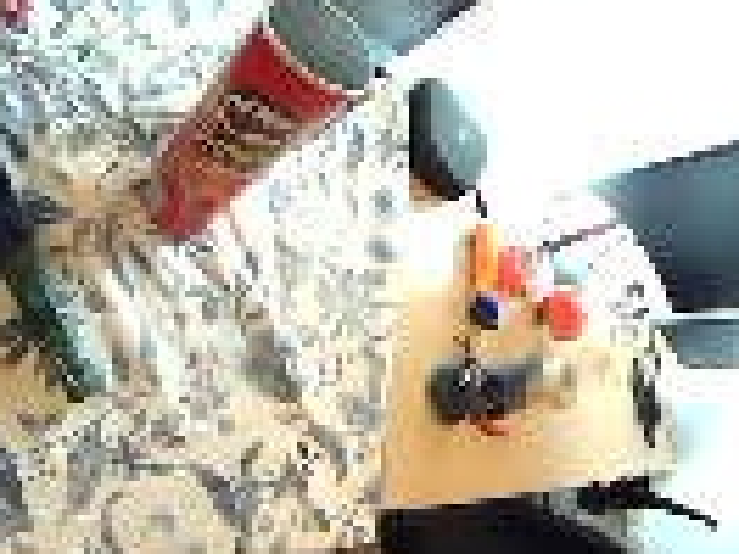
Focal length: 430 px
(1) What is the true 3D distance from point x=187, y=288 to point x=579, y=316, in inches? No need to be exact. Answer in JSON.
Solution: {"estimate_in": 23}
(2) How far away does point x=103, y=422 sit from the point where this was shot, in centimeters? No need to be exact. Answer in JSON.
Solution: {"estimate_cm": 24}
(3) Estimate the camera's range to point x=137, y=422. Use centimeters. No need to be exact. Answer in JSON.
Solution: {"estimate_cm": 26}
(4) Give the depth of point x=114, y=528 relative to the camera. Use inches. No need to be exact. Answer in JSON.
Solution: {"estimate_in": 9}
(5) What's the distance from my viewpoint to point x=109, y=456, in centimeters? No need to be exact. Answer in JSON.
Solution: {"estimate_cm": 24}
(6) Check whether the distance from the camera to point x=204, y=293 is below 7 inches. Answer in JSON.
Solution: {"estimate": false}
